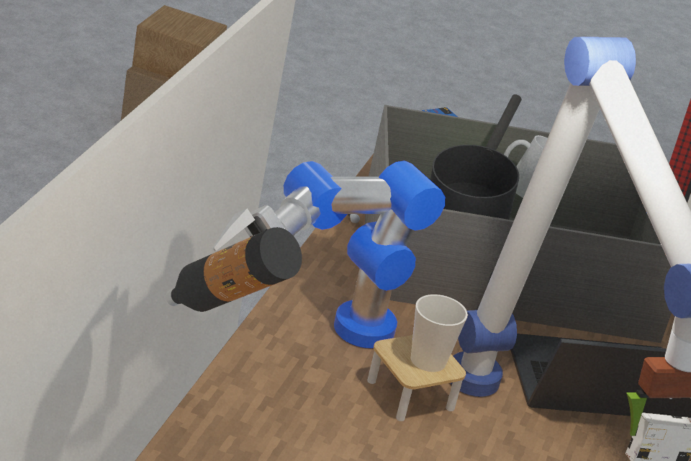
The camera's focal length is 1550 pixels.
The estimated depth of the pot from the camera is 3.1 m.
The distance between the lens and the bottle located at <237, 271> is 2.6 m.
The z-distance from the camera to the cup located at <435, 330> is 2.7 m.
